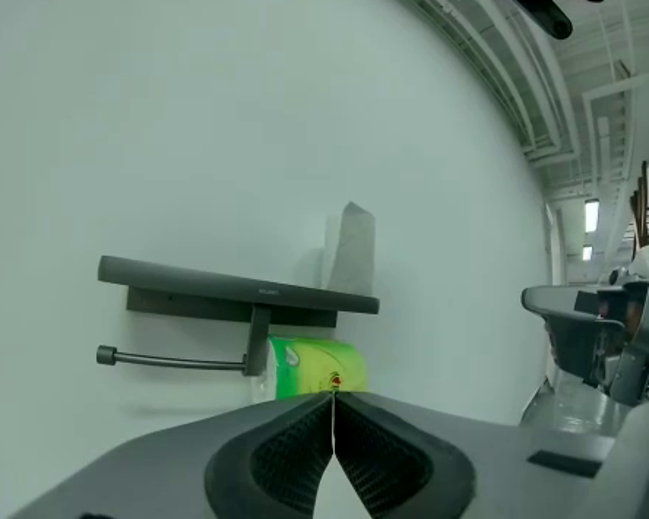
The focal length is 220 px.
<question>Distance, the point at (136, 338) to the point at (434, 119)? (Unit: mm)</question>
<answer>836 millimeters</answer>
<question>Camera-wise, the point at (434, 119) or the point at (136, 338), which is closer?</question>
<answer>the point at (136, 338)</answer>
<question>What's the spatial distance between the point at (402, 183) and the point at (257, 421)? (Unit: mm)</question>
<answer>481 millimeters</answer>
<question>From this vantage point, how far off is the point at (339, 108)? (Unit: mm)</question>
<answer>385 millimeters</answer>
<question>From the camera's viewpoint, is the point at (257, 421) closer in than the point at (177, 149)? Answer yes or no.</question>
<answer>yes</answer>
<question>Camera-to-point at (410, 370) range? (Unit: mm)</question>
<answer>408 millimeters</answer>
